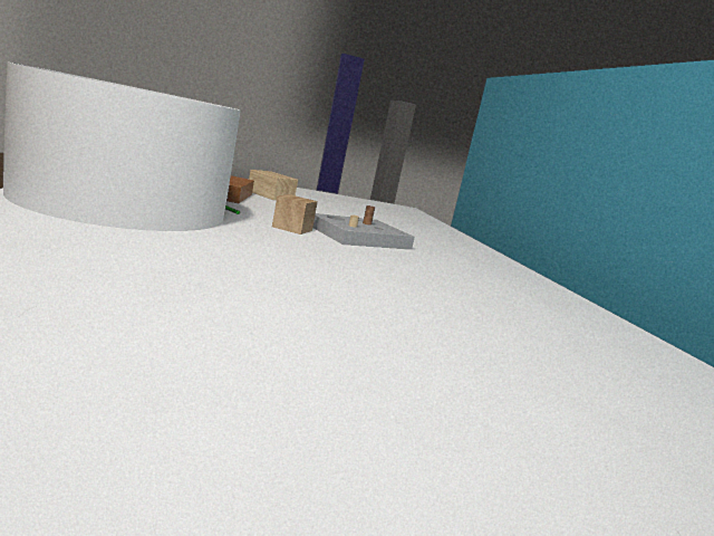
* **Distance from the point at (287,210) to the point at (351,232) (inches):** 3 inches
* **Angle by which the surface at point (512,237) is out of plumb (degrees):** 0 degrees
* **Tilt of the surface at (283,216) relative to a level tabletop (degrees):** 90 degrees
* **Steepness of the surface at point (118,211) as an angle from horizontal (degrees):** 89 degrees
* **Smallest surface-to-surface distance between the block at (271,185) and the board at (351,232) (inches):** 6 inches
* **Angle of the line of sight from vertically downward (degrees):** 76 degrees
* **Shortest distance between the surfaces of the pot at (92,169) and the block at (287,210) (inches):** 2 inches
